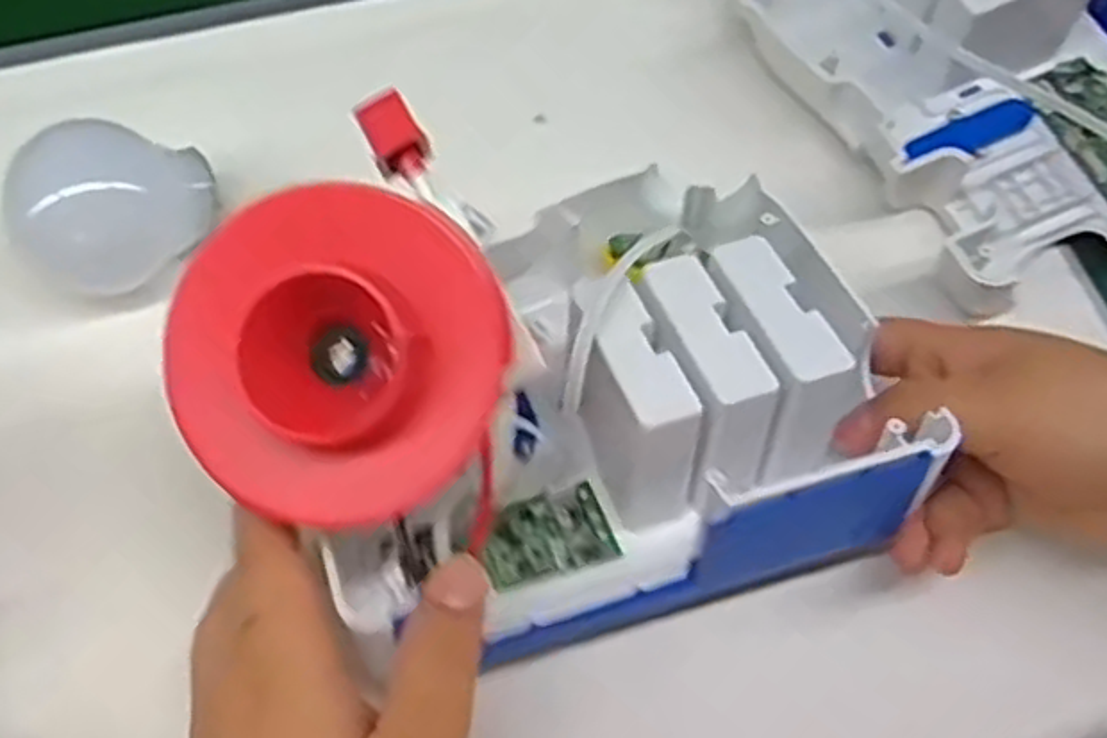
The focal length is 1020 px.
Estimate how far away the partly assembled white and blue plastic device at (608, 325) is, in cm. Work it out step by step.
Opposite edges: (369, 96), (777, 580)
Actual size ~ 18.7 cm
Apparent size = sqrt((777 - 369)**2 + (580 - 96)**2) = 633 px
Distance from the camera = focal length * actual size / apparent size = 1020 * 18.7 / 633 = 30.1 cm
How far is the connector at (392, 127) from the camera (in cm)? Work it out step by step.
Opposite edges: (375, 94), (413, 176)
Actual size ~ 2.7 cm
Apparent size = sqrt((413 - 375)**2 + (176 - 94)**2) = 90 px
Distance from the camera = focal length * actual size / apparent size = 1020 * 2.7 / 90 = 30.6 cm
